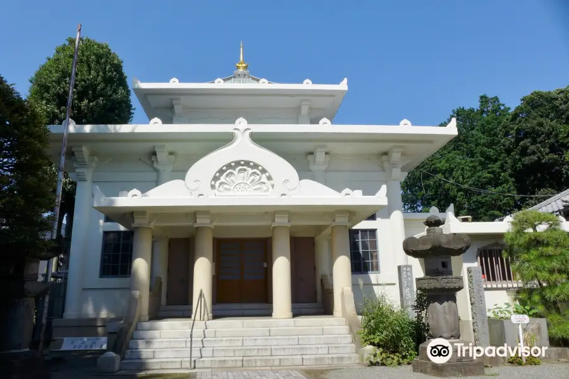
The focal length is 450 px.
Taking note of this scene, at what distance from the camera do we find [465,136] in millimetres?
32594

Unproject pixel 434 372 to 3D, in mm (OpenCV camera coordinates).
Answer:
(2573, 3136, 7668)

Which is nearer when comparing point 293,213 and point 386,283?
point 293,213

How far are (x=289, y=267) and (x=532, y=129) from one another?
22.6 meters

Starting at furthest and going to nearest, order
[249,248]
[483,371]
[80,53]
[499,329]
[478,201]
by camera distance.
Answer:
[478,201]
[80,53]
[249,248]
[499,329]
[483,371]

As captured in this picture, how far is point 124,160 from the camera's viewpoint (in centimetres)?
1362

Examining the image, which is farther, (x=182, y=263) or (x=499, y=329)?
(x=182, y=263)

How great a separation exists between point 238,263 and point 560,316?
8.03 metres

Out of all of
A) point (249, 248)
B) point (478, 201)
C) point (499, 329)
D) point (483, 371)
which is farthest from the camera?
point (478, 201)

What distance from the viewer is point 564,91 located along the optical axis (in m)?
27.2

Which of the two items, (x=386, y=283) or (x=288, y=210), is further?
(x=386, y=283)

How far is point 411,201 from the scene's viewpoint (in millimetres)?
35781

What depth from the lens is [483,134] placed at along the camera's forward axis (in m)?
32.1

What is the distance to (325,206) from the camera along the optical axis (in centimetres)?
1042

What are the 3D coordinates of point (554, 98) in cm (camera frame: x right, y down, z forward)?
(1640, -551, 2716)

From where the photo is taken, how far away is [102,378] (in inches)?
316

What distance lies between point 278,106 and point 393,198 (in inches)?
198

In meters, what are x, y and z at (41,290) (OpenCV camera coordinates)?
(-4.59, 1.92, 8.45)

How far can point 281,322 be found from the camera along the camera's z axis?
9.91 meters

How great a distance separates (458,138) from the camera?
33.0 m

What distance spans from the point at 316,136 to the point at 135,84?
619cm

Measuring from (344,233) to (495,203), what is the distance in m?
21.2

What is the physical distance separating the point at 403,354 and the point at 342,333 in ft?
4.84
